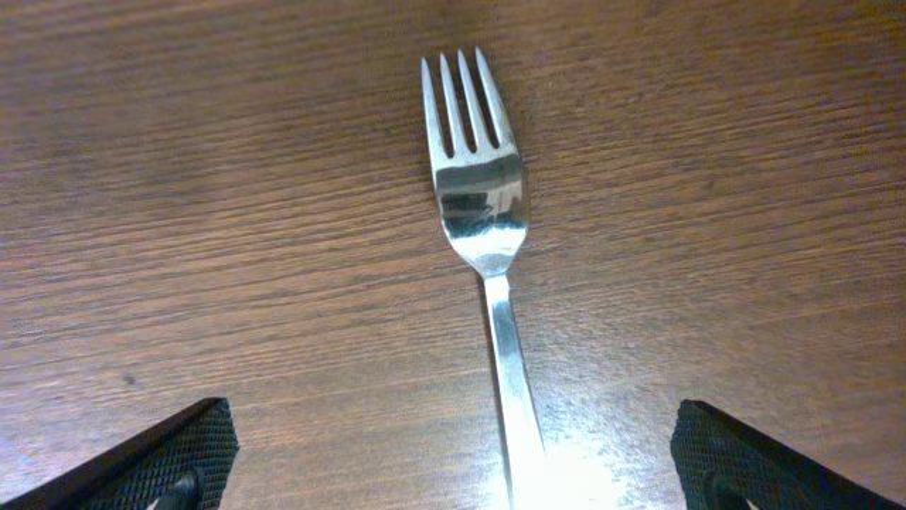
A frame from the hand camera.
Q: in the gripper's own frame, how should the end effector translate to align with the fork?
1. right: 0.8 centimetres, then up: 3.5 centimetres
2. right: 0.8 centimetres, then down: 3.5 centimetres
1. right: 0.8 centimetres, then up: 3.5 centimetres
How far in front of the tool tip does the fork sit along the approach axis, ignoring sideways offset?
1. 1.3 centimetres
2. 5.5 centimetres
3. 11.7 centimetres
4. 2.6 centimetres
2. 5.5 centimetres
